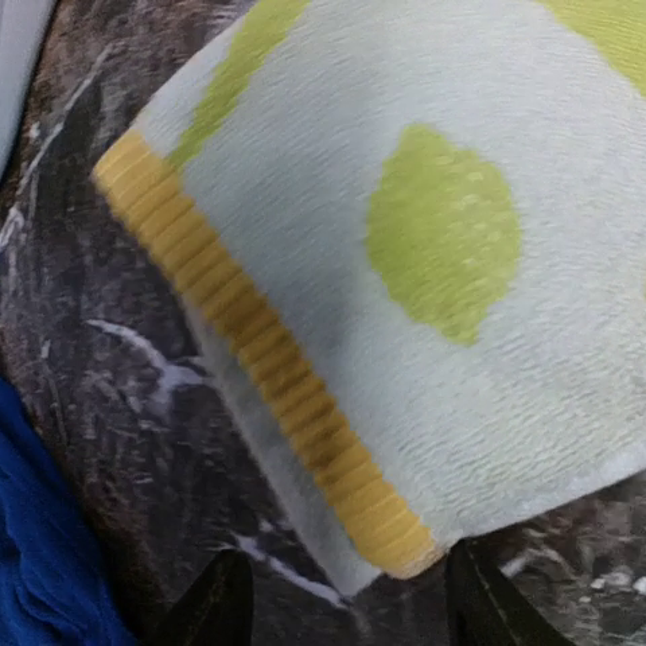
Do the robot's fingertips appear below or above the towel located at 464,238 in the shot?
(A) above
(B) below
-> B
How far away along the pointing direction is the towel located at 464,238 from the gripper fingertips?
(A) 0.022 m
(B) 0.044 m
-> A
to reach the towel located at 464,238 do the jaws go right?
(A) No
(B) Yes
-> B
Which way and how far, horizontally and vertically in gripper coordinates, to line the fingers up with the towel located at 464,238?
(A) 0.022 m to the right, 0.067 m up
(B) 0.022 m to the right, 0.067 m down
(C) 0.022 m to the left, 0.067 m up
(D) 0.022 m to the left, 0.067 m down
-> A
